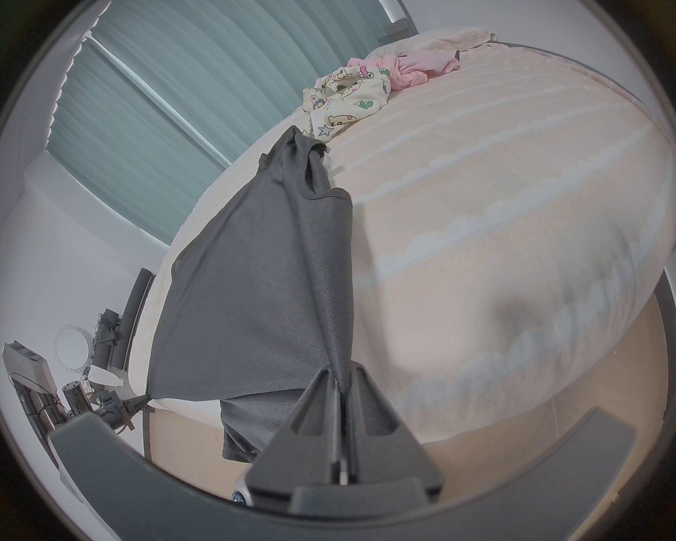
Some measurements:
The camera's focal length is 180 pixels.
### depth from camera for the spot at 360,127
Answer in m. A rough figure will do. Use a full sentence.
The range from the camera to the spot at 360,127 is 0.25 m.

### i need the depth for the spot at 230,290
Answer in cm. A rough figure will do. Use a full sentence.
The camera is separated from the spot at 230,290 by 20 cm.

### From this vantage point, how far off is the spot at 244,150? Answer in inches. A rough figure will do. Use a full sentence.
The spot at 244,150 sits 52 in from the camera.

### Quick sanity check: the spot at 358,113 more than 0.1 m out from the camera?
Yep

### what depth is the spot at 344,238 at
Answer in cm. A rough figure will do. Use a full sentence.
From the viewpoint of this photo, the spot at 344,238 is 12 cm away.

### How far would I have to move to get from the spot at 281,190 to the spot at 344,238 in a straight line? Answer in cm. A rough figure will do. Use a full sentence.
In the real scene, the spot at 281,190 and the spot at 344,238 are separated by 18 cm, point to point.

